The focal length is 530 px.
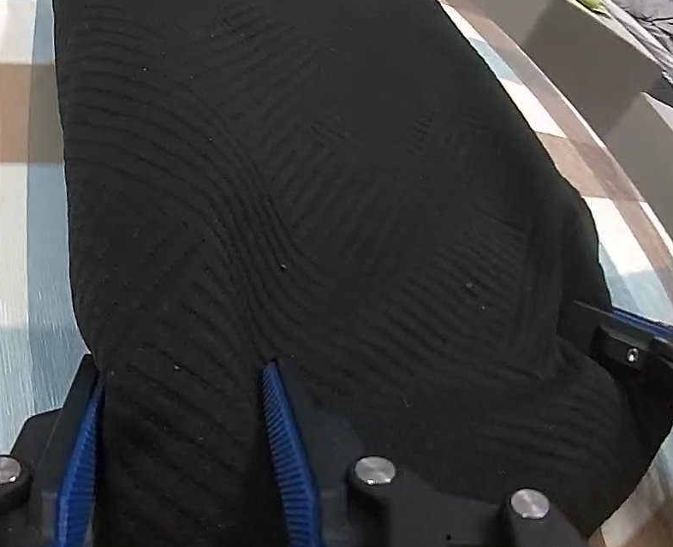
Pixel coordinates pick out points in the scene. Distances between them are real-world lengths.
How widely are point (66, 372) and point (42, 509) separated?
0.274 ft

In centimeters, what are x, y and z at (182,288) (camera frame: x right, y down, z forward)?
(-3.6, 0.4, 11.9)

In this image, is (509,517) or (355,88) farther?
(355,88)

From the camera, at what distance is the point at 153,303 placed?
0.379ft

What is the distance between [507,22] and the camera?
955 mm

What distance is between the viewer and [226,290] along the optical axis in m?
0.125

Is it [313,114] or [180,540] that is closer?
[180,540]

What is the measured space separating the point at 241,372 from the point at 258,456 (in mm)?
20

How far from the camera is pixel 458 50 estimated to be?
1.011 feet

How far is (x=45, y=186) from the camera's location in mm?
172

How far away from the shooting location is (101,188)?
12.8 cm

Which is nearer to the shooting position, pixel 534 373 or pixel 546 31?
pixel 534 373

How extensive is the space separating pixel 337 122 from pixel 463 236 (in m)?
0.074

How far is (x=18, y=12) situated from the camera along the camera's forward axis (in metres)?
0.225

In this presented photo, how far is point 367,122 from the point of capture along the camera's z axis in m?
0.229

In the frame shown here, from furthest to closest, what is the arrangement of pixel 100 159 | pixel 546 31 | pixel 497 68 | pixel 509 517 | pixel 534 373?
1. pixel 546 31
2. pixel 497 68
3. pixel 534 373
4. pixel 100 159
5. pixel 509 517

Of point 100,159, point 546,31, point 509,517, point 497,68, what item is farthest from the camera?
point 546,31

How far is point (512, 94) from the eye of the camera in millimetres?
460

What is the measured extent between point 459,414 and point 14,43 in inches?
10.41

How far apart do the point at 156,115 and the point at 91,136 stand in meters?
0.022

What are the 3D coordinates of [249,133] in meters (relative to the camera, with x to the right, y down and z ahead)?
(-0.030, -0.049, 0.178)

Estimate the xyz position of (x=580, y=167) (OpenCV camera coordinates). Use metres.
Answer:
(0.227, -0.089, 0.434)
